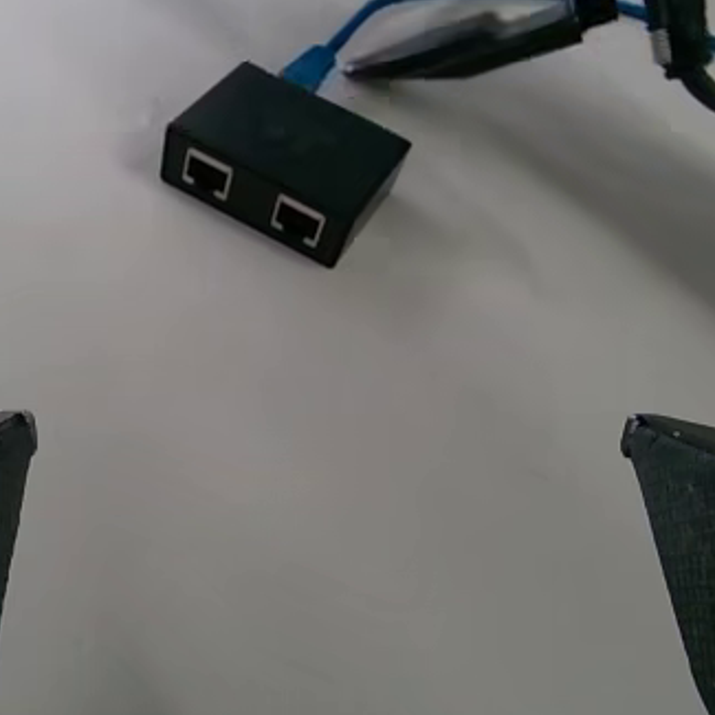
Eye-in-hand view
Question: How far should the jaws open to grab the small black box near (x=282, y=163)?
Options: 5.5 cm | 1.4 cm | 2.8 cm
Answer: 5.5 cm

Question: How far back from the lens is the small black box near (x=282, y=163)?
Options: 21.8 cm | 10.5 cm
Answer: 21.8 cm

